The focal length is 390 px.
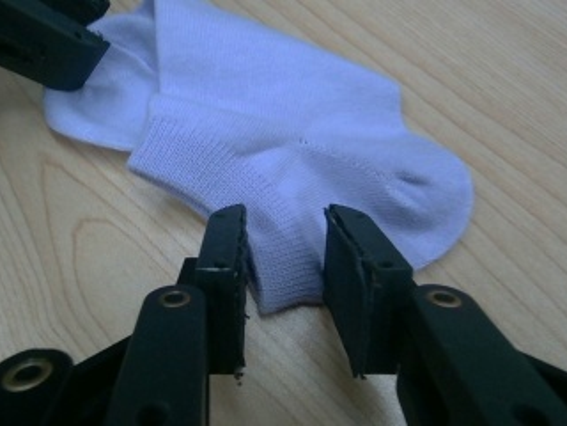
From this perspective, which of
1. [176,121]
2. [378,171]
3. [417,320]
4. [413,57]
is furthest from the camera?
[413,57]

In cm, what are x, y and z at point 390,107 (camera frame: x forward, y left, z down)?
(13.1, -3.5, -3.5)

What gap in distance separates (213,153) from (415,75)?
0.096 meters

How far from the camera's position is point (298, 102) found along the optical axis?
0.410 ft

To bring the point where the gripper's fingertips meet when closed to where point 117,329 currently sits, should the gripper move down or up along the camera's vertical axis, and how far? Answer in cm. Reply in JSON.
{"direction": "down", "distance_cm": 2.5}

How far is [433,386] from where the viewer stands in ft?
0.204

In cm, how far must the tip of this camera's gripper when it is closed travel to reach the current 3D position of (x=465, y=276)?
5.3

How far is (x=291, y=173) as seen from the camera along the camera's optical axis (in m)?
0.098

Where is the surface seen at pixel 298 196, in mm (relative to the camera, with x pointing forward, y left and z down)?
(96, -4, -4)

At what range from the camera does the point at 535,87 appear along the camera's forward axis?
0.489ft

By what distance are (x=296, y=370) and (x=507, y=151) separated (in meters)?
0.101

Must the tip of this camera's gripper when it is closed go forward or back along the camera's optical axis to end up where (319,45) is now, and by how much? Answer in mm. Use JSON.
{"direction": "forward", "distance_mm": 41}

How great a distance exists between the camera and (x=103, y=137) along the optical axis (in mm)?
122

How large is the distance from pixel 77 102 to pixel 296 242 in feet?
0.314

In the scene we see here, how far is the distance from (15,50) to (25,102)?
27mm

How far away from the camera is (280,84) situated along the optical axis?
12.6 centimetres

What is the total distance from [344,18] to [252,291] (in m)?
0.126

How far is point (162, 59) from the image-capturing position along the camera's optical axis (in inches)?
4.16

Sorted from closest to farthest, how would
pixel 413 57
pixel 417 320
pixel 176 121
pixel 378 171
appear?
1. pixel 417 320
2. pixel 176 121
3. pixel 378 171
4. pixel 413 57

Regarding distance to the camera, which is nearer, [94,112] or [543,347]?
[543,347]

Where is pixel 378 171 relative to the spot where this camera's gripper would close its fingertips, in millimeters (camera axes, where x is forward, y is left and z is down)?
(1, -27, -19)

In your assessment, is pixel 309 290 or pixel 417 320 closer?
pixel 417 320

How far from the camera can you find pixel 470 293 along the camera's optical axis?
11.3 centimetres

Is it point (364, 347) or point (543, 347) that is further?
point (543, 347)

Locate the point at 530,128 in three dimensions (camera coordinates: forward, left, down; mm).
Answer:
(140, -86, -29)

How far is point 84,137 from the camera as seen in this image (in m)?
0.123

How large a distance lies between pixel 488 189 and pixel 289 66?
0.076 m
